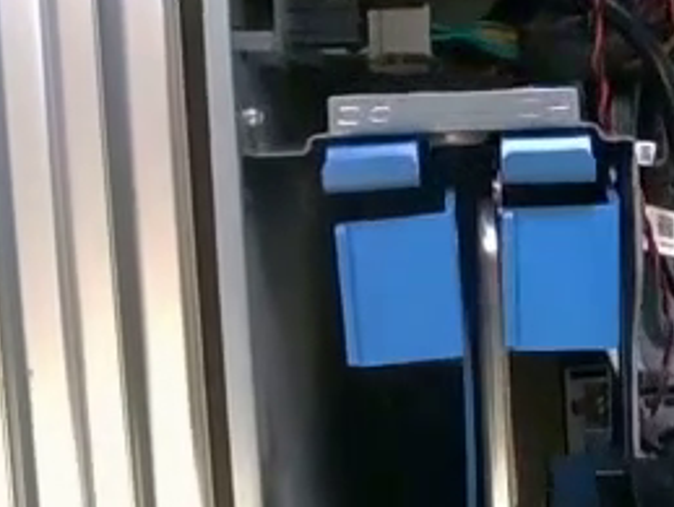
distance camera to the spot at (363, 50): 215 mm
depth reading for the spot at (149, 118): 351 mm
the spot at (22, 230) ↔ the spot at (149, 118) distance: 57 mm
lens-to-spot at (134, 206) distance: 356 mm
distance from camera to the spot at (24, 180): 361 mm
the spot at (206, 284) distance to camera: 180 mm
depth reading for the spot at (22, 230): 363 mm
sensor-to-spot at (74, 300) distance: 365 mm
